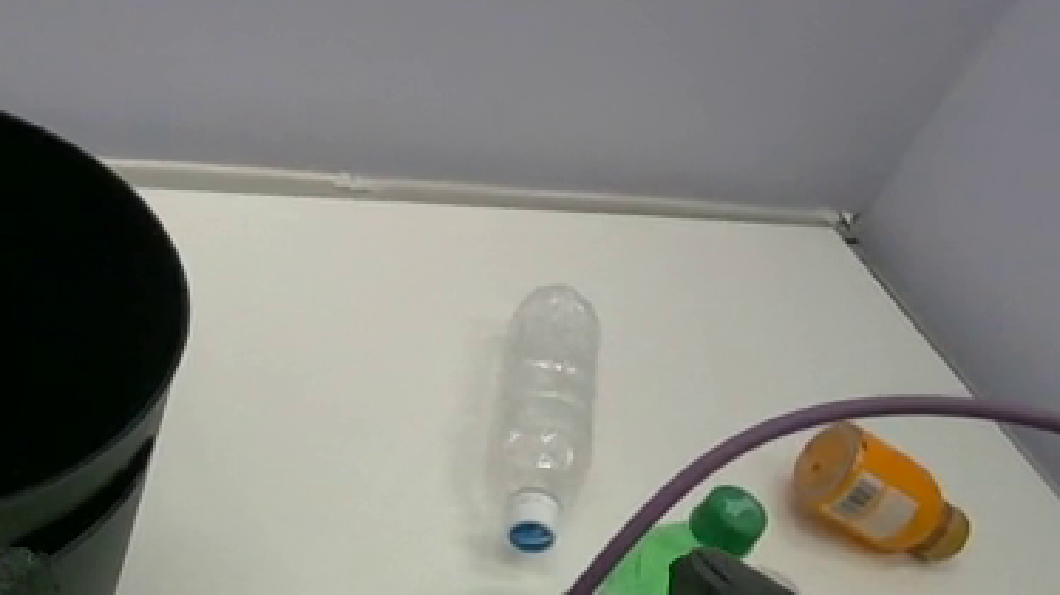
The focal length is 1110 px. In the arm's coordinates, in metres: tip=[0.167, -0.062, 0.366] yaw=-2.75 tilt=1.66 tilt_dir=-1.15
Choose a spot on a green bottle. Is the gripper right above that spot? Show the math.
Green bottle: pixel (726, 522)
Where the gripper would land: below the image
Error right in the image: about 0.218 m
Error up in the image: about 0.226 m
Image right, in the arm's axes = (cos(yaw), sin(yaw)) = (cos(-2.75), sin(-2.75)) = (-0.924, -0.382)
Image up, in the arm's axes = (-sin(yaw), cos(yaw)) = (0.382, -0.924)
Move = error right * image right + error up * image up = 0.218 * (-0.924, -0.382) + 0.226 * (0.382, -0.924) = (-0.115, -0.292) m
New position = tip + move = (0.167, -0.062) + (-0.115, -0.292) = (0.052, -0.354) m
Distance to move = sqrt((-0.115)^2 + (-0.292)^2) = 0.314 m
Lined up (within 0.02 m)? 0.314 >= 0.02, so no
